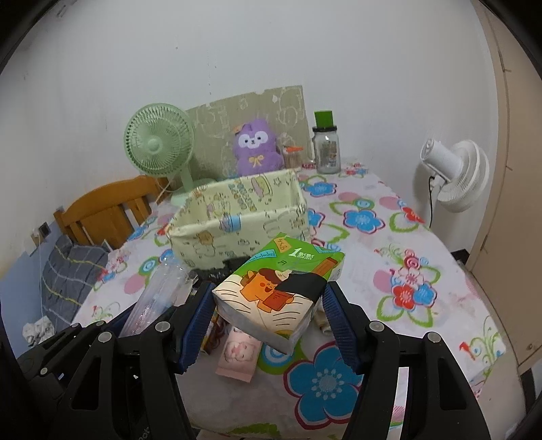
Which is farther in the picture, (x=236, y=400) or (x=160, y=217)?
(x=160, y=217)

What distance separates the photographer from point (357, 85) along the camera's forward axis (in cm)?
54.2

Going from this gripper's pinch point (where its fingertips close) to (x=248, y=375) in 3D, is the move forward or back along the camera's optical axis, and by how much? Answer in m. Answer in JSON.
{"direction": "forward", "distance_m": 0.046}

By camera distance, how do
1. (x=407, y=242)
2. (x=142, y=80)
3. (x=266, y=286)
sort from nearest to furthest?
(x=266, y=286) < (x=407, y=242) < (x=142, y=80)

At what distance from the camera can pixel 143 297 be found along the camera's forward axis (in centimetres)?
12.5

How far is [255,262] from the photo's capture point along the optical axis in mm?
127

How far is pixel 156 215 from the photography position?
0.593 meters

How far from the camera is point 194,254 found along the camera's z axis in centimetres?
29.2

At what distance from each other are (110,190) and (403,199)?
1.314 metres

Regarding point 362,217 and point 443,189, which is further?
point 443,189

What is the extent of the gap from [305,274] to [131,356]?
0.097 metres

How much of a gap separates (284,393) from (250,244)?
0.191 metres

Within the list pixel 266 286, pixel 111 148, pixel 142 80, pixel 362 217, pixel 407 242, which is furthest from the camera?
pixel 111 148

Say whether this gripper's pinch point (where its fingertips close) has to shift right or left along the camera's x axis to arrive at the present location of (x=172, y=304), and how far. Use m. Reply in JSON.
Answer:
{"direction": "left", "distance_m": 0.069}

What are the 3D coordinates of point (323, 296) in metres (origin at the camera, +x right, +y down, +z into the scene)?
(0.031, 0.037, 0.112)

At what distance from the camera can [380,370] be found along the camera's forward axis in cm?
4.9

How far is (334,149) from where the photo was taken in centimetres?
54.4

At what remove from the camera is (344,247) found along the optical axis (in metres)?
0.320

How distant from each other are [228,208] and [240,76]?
48.7cm

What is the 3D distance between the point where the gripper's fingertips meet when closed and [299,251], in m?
0.030

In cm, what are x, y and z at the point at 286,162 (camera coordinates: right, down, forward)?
(5.6, -22.1, 64.4)

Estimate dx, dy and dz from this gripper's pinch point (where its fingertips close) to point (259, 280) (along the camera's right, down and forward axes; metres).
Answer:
(-0.007, -0.009, -0.015)

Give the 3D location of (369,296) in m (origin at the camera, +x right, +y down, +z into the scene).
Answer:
(0.127, 0.083, 0.234)

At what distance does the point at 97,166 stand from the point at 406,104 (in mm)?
1345

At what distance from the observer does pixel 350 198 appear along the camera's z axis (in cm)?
44.6

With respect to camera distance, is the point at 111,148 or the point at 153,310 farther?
the point at 111,148

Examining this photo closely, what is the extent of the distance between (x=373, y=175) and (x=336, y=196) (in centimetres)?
18.4
